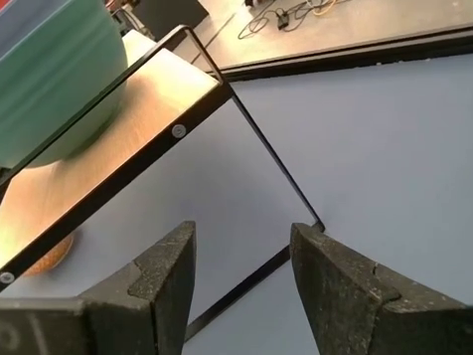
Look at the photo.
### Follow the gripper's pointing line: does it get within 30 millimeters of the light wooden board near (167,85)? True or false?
False

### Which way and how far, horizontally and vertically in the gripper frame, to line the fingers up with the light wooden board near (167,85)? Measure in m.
0.046 left, 0.039 up

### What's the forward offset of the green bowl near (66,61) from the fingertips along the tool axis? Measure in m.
0.105

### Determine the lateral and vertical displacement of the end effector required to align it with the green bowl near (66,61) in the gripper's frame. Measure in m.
0.100 left, 0.056 up

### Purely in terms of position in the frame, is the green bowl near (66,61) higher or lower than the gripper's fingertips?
Higher

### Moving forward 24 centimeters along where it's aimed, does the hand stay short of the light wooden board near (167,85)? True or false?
False

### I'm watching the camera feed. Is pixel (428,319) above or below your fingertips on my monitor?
Below

